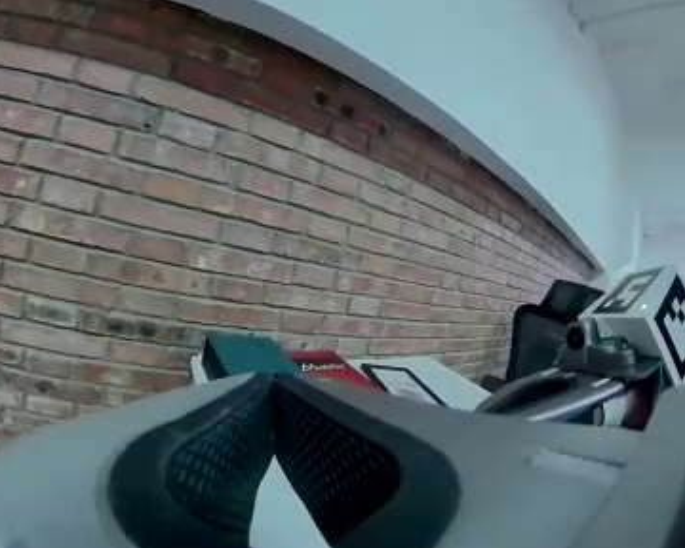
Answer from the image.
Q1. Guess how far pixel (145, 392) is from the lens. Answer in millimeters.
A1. Its depth is about 519 millimeters.

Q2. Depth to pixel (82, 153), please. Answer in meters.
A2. 0.344 meters or so.

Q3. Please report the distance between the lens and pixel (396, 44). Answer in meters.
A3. About 0.508 meters.

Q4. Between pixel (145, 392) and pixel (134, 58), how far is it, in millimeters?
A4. About 706 millimeters.

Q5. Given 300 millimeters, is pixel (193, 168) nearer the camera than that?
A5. Nope

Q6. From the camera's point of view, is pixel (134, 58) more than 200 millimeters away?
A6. Yep

